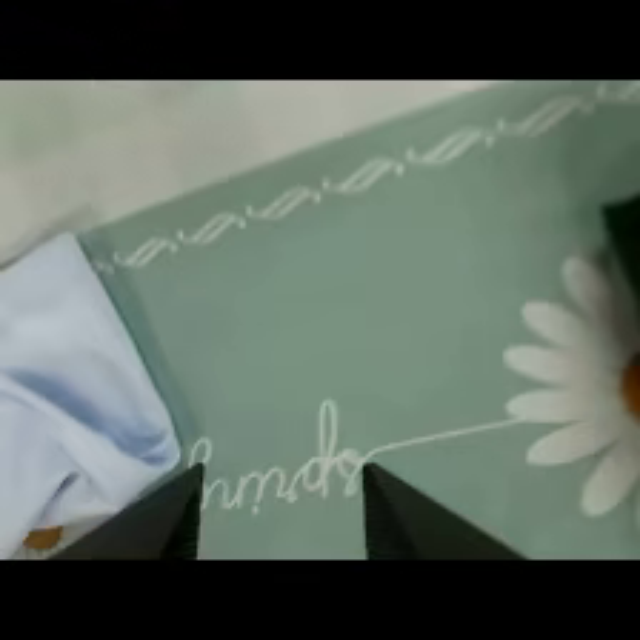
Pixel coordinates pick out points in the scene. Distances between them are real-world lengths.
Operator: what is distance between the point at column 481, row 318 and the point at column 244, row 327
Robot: ~106 mm
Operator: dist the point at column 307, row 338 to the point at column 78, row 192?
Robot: ~134 mm
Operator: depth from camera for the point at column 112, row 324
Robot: ~326 mm
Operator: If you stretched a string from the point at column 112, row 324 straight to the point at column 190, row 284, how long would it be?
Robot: ~47 mm
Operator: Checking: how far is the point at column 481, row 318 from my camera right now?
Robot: ~271 mm
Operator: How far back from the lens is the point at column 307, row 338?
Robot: ~298 mm
